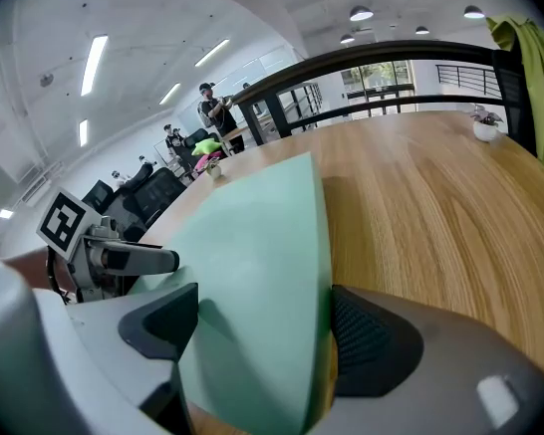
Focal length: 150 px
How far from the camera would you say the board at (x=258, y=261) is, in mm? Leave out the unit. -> 104
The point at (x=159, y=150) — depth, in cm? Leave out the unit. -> 438.1
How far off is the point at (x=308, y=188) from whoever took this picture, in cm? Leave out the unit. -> 13.3
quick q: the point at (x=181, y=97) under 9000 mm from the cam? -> Yes.
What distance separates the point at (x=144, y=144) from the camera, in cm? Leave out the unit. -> 390.0
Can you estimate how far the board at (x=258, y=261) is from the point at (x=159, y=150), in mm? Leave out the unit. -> 6373
